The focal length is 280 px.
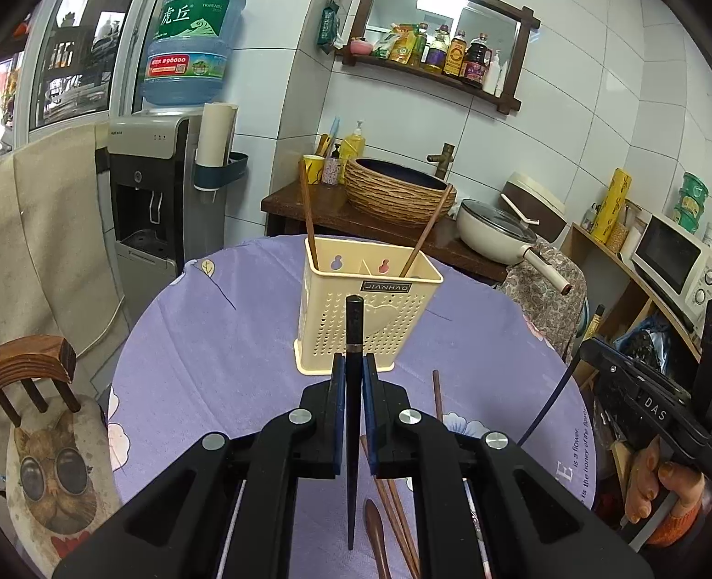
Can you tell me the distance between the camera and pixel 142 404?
0.750ft

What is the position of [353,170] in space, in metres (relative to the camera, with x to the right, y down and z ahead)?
(-0.008, -0.365, 0.813)

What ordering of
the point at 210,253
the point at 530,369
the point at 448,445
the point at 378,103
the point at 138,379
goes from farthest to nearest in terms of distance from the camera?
the point at 378,103 → the point at 210,253 → the point at 530,369 → the point at 138,379 → the point at 448,445

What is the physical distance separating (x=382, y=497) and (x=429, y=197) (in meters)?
0.745

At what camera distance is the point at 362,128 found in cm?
104.5

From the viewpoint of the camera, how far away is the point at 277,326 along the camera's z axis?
389mm

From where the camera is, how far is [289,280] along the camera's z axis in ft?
1.574

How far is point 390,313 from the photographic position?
11.90 inches

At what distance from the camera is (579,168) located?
92.7cm

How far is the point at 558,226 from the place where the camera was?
895mm

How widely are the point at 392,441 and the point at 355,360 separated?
0.052 metres

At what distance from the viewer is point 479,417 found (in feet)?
1.093

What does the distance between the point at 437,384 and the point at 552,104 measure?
4.213 feet

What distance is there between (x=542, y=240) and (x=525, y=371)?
63.3 cm

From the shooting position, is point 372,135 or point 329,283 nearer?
point 329,283

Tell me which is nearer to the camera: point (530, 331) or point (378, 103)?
point (530, 331)

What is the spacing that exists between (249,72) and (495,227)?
0.879 metres

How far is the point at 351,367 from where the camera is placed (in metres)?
0.118

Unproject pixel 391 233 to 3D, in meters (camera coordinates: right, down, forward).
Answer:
(0.102, -0.159, 0.790)

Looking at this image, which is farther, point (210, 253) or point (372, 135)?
point (372, 135)

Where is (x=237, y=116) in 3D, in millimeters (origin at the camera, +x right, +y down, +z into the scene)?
(-373, -549, 715)

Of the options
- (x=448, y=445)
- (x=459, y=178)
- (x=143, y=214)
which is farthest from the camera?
(x=459, y=178)

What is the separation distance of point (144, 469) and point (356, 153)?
1150 mm
